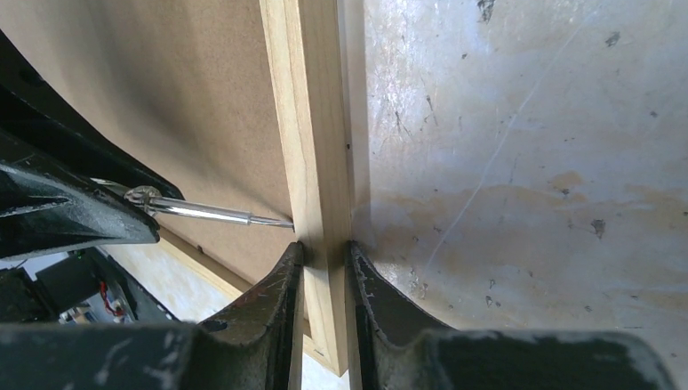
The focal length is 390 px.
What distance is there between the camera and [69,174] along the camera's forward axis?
149 mm

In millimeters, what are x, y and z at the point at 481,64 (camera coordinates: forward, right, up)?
(90, 32, 31)

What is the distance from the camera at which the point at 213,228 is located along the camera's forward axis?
0.721ft

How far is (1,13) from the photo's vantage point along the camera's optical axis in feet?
1.008

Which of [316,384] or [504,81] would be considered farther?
[316,384]

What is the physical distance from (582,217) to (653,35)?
40mm

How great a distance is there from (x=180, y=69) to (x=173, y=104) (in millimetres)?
23

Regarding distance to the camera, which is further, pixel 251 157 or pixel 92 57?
pixel 92 57

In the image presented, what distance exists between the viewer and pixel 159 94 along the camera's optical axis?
0.634 feet

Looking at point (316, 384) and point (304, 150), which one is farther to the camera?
point (316, 384)

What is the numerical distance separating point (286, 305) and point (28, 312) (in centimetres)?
51.6

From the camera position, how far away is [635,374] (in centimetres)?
3.3

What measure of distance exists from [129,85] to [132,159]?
2.61 inches

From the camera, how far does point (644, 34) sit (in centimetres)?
7.0

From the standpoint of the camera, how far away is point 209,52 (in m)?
0.151

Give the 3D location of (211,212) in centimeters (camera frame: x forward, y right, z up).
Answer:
(16.5, -5.7, -0.7)

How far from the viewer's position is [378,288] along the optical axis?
97 mm

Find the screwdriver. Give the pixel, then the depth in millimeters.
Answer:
(210,213), 165 millimeters
